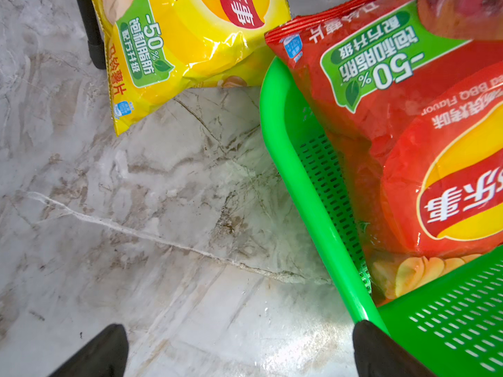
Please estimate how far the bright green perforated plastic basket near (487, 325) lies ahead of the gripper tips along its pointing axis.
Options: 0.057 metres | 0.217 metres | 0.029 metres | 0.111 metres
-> 0.057 metres
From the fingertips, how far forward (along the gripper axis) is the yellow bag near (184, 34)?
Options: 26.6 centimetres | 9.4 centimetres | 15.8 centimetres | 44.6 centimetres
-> 15.8 centimetres
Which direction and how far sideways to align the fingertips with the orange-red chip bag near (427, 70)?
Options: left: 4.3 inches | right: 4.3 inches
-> right: 4.3 inches
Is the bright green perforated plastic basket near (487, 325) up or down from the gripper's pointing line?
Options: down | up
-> down
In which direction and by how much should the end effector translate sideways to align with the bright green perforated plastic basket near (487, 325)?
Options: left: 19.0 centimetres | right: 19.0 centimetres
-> right: 19.0 centimetres
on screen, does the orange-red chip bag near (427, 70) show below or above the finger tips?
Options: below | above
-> above
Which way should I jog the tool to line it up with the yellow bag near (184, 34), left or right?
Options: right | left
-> left
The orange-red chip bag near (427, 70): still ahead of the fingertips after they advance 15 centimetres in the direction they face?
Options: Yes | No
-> No
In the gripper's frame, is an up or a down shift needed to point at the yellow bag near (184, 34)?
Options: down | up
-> up
